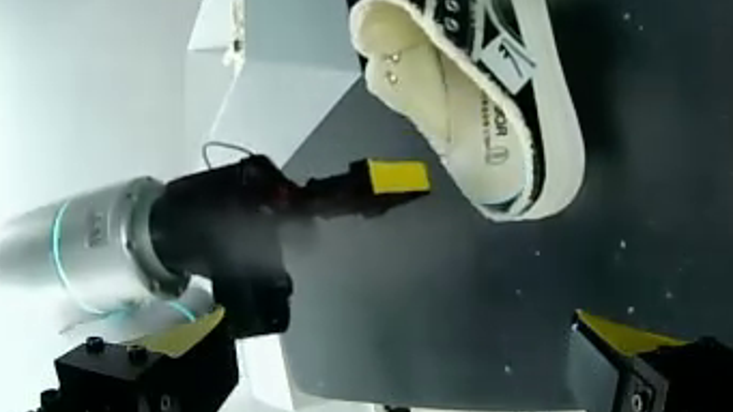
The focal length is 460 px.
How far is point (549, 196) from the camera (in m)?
0.265
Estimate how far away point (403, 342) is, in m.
0.448
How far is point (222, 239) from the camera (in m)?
0.269
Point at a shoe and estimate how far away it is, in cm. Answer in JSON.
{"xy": [456, 41], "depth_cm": 25.7}
